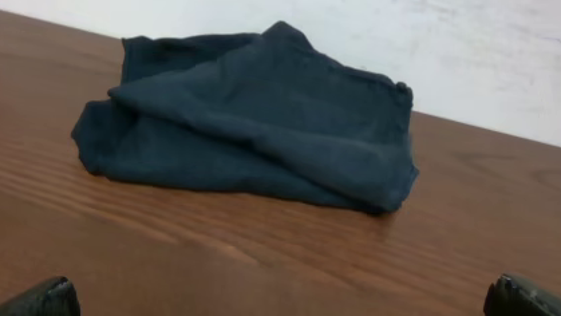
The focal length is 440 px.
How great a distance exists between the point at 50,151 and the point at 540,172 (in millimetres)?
541

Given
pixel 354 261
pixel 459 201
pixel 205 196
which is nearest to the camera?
pixel 354 261

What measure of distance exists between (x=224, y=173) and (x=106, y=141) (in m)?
0.11

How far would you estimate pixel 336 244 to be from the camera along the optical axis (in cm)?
35.7

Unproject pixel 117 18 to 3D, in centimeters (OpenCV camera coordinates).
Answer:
(-23.2, -19.9, 61.2)

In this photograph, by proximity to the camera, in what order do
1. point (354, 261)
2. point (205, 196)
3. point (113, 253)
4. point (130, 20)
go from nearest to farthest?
point (113, 253) → point (354, 261) → point (205, 196) → point (130, 20)

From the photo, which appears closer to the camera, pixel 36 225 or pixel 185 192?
pixel 36 225

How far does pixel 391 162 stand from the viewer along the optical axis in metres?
0.38

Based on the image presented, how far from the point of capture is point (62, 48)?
22.44 inches

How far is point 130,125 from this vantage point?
15.38 inches

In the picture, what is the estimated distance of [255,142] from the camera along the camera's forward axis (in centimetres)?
36.7

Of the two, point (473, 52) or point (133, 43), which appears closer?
point (133, 43)

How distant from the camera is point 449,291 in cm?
33.6

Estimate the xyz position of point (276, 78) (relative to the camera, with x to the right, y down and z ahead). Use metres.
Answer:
(-0.004, -0.088, 0.479)

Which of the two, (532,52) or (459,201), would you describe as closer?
(459,201)

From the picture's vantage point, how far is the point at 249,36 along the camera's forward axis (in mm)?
538

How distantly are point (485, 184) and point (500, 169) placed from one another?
0.05 metres

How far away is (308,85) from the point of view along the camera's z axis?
19.14 inches

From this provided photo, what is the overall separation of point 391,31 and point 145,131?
0.35 metres

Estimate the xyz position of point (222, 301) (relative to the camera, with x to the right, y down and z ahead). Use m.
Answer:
(-0.038, 0.095, 0.292)

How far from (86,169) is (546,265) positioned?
0.41 m

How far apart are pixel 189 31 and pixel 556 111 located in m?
0.51

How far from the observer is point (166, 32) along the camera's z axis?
610 mm
